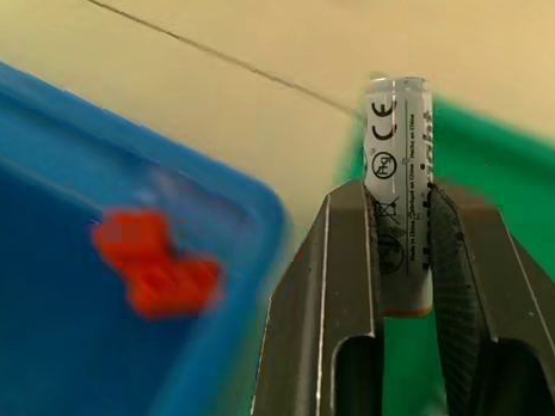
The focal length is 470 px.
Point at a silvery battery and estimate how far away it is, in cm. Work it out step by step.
Pixel: (398, 136)
Opposite edges: (398, 78), (398, 311)
Apparent size = 311 − 78 = 233 px
Actual size ≈ 4.4 cm
Depth = focal length × actual size / apparent size = 470 × 4.4 / 233 = 8.9 cm
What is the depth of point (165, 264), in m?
0.171
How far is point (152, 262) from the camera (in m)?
0.171
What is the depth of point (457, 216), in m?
0.075
